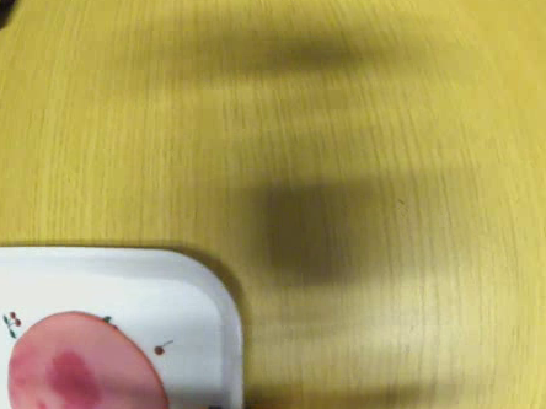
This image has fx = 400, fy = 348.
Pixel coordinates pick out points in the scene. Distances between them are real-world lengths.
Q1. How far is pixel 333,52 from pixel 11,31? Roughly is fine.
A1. 20 centimeters.

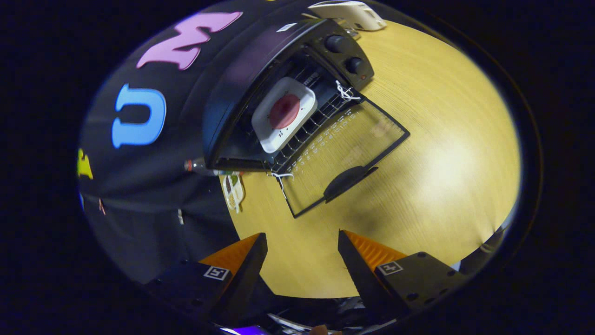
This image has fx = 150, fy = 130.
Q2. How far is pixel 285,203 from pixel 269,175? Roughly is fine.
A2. 10 centimeters.

